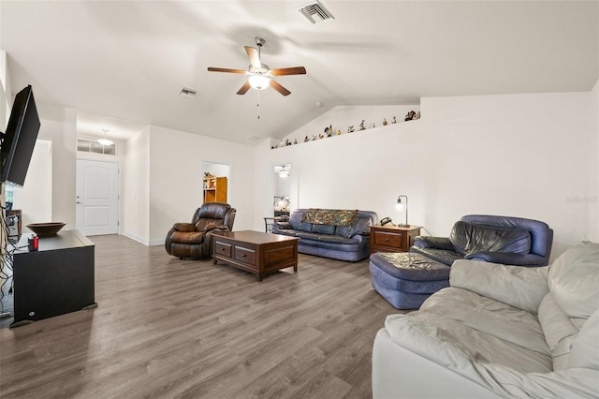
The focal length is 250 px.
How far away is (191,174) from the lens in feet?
20.8

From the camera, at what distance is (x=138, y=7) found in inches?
113

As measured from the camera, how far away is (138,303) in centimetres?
256

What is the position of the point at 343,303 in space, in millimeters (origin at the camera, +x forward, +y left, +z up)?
(2609, -450, -1080)

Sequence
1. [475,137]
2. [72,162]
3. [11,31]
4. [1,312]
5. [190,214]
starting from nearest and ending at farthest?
[1,312]
[11,31]
[475,137]
[72,162]
[190,214]

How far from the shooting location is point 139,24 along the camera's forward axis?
3127 millimetres

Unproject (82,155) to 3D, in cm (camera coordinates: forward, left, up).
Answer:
(665, 572, 117)

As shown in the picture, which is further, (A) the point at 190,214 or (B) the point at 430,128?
(A) the point at 190,214

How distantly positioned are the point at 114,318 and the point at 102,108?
4.38 metres

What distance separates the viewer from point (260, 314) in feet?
7.72

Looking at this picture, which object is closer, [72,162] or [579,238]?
[579,238]

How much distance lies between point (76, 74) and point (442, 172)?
20.0 feet

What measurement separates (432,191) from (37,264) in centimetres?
520

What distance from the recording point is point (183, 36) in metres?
3.36

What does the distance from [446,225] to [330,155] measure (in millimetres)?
2829

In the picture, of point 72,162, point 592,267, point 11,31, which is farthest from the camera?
point 72,162

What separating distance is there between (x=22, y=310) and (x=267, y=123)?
17.7 ft

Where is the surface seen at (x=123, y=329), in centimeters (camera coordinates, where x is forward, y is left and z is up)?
(208, 146, -107)

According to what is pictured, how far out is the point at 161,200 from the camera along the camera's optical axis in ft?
19.1

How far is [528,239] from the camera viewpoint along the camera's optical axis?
278cm

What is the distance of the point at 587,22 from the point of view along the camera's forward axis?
7.41 feet

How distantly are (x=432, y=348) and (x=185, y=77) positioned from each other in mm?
4912

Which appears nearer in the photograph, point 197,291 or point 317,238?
point 197,291
